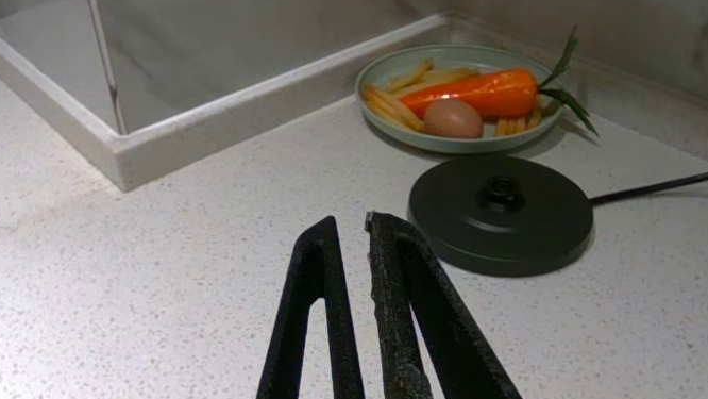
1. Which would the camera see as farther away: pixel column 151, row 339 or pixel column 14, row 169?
pixel column 14, row 169
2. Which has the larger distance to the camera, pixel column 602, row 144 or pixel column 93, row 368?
pixel column 602, row 144
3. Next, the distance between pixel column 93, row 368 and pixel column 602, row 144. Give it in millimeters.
about 481 millimetres
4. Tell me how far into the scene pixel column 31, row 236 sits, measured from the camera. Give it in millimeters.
about 542 millimetres
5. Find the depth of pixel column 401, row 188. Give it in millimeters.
about 596 millimetres
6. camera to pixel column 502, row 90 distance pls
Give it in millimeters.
about 649 millimetres
